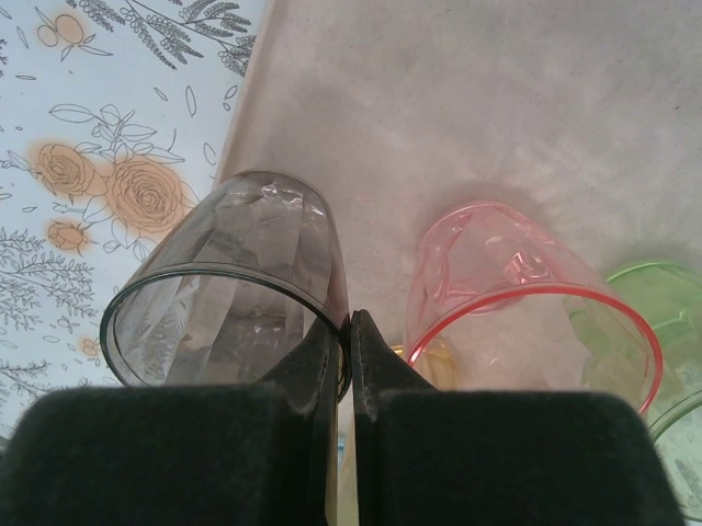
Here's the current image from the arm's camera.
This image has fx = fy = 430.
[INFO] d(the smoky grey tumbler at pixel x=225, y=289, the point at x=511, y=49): 15.0 centimetres.
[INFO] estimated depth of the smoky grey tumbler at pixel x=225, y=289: 16.9 centimetres.
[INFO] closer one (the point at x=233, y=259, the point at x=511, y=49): The point at x=233, y=259.
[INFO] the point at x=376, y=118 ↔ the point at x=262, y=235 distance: 8.8 centimetres.
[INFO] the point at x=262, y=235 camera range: 13.3 centimetres.
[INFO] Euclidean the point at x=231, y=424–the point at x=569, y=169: 20.0 centimetres.
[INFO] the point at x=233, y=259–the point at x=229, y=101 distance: 10.8 centimetres.
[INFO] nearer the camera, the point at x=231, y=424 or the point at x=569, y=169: The point at x=231, y=424.
